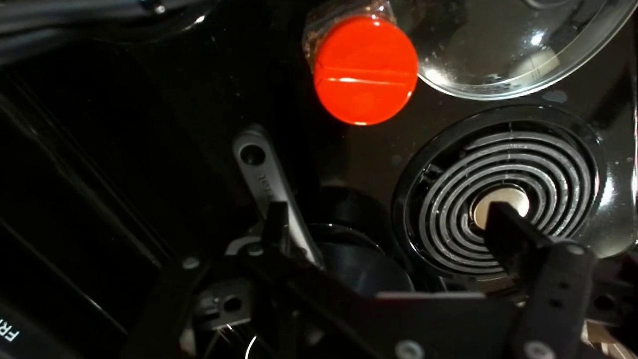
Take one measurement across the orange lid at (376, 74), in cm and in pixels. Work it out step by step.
Actual span ≈ 5.4 cm
Edge pixels: (316, 59), (415, 84)
Span in the image = sqrt((415 - 316)^2 + (84 - 59)^2) = 102 px
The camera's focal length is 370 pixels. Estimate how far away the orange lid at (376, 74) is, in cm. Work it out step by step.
Depth = focal length * actual span / span in the image = 370 * 5.4 / 102 = 19.6 cm
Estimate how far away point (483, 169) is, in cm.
38.2
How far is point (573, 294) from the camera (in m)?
0.09
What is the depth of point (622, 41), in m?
0.33
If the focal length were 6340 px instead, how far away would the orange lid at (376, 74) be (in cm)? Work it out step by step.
Depth = focal length * actual span / span in the image = 6340 * 5.4 / 102 = 335.6 cm
